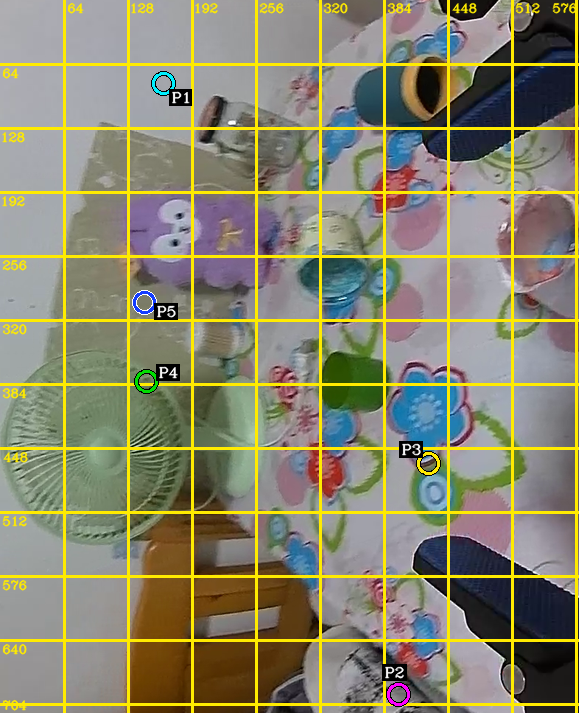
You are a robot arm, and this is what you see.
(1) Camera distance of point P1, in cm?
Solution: 64.6 cm
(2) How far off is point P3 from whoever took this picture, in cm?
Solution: 35.4 cm
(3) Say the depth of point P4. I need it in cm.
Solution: 50.9 cm
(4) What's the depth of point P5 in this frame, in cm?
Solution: 67.3 cm
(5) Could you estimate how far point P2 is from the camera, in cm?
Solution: 43.2 cm
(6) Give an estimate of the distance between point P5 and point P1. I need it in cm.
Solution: 37.9 cm
